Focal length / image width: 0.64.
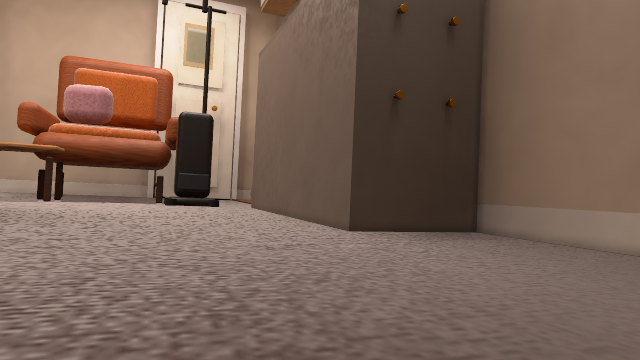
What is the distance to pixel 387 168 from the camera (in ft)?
5.478

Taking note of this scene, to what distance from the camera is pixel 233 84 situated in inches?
189.36

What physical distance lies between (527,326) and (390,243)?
0.781 metres

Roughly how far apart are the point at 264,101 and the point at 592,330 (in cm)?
272.7

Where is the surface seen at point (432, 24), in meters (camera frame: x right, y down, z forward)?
(0.479, -0.662, 1.759)

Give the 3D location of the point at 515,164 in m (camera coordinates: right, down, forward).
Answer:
(0.785, -0.062, 1.658)

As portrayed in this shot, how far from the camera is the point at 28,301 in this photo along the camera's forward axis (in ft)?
1.636

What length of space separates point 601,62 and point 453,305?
121.5 centimetres

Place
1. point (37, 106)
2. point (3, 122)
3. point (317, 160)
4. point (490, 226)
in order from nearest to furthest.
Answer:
point (490, 226), point (317, 160), point (37, 106), point (3, 122)

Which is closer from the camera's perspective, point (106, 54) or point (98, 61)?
point (98, 61)

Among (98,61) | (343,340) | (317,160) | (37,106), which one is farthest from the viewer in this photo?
(98,61)

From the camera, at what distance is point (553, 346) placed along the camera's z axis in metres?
0.426

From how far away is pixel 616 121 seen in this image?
130.1 cm

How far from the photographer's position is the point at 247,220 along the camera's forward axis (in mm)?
1927

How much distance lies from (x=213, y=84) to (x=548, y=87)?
3.850 m

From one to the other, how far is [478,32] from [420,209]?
2.775ft

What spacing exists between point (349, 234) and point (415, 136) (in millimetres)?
530

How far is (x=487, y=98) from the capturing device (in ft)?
5.966

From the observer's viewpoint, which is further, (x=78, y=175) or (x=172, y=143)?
(x=78, y=175)

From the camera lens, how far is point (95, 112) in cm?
316.2

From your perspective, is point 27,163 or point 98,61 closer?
point 98,61

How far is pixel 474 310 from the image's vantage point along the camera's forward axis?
0.550 meters

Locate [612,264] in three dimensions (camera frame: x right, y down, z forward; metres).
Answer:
(0.734, 0.212, 1.037)
